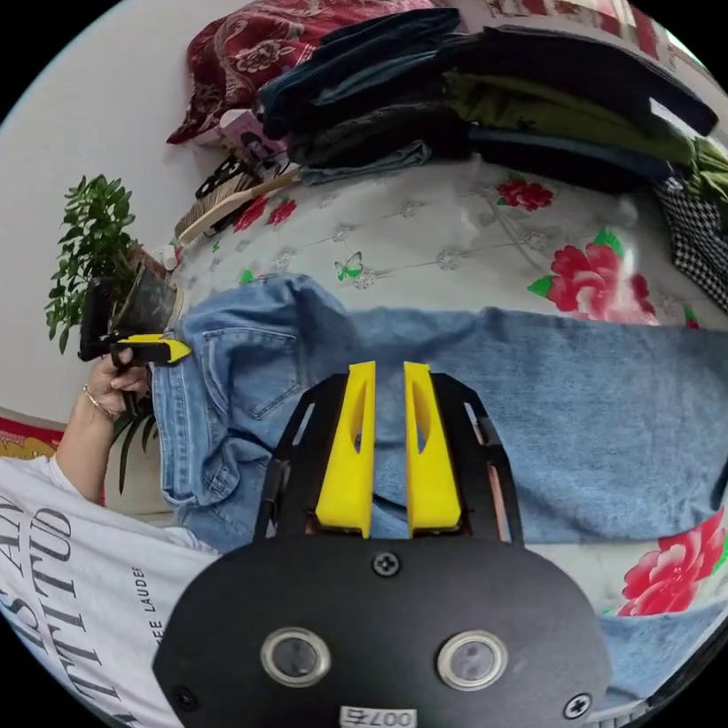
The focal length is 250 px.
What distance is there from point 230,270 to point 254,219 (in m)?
0.15

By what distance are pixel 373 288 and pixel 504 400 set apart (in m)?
0.21

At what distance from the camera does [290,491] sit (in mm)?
65

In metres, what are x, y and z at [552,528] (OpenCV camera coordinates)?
(0.172, 0.150, 0.156)

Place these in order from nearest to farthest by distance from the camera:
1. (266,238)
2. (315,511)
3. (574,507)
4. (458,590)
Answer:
(458,590) < (315,511) < (574,507) < (266,238)

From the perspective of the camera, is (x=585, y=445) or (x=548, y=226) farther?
(x=548, y=226)

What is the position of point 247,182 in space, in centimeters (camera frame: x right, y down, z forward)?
(-32.9, -50.4, 54.8)

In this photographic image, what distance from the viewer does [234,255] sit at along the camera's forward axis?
1.694ft

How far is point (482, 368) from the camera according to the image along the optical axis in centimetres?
23.4

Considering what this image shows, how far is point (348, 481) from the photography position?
0.07m

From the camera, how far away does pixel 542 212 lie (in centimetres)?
24.4

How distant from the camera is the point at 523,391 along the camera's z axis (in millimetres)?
210

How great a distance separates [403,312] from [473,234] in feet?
0.47

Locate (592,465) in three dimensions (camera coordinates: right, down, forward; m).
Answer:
(0.215, 0.094, 0.160)

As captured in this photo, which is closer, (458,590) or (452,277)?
(458,590)

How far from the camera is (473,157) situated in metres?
0.31

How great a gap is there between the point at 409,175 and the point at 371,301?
25.8cm

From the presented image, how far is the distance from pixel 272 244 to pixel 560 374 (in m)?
0.52

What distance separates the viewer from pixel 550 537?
154 mm

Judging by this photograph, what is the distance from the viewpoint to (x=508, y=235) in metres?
0.26

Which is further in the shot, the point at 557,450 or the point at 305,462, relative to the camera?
the point at 557,450

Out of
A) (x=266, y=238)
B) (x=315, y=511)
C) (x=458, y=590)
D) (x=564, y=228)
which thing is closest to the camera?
(x=458, y=590)

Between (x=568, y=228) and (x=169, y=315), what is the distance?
868 mm
